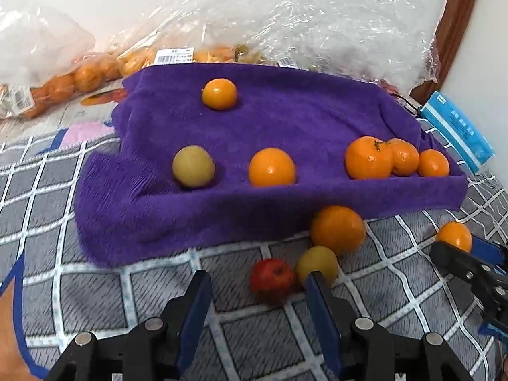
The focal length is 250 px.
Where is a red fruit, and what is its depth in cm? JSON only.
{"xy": [273, 280], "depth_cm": 11.4}
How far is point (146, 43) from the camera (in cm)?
25.1
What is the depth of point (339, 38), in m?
0.265
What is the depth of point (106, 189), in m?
0.103
